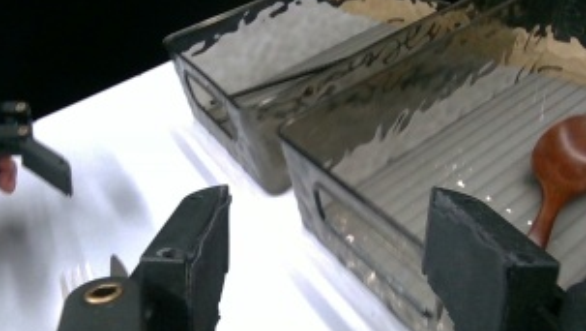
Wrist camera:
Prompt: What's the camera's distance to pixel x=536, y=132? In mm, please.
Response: It's about 297 mm away.

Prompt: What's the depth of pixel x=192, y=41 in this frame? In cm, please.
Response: Somewhere near 37.0 cm.

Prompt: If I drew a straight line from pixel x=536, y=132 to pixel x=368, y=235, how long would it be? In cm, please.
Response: ~17.2 cm

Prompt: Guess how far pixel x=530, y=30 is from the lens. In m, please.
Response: 0.324 m.

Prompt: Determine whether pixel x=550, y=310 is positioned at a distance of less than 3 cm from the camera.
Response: no

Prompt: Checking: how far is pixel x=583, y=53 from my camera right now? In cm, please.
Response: Estimated at 32.7 cm.

